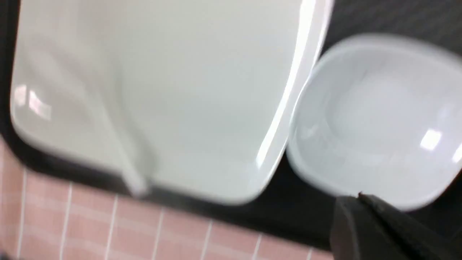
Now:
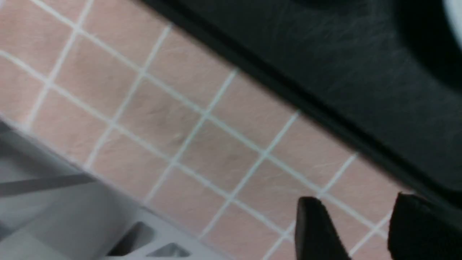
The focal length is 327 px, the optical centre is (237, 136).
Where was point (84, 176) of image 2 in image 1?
out of view
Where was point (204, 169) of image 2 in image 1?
out of view
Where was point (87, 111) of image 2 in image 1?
out of view
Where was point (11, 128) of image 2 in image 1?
out of view
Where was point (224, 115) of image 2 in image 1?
out of view
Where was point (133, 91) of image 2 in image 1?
out of view
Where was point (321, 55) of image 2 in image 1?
[256, 218]
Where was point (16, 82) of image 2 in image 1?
out of view
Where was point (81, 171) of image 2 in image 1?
out of view
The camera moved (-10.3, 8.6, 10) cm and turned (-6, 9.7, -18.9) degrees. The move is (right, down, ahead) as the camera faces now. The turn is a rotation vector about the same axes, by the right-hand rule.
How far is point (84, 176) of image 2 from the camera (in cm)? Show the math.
Match in image 1: out of view, so can't triangulate
Depth ≈ 23.5 cm
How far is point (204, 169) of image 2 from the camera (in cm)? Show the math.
Match in image 1: out of view, so can't triangulate
Depth ≈ 22.8 cm
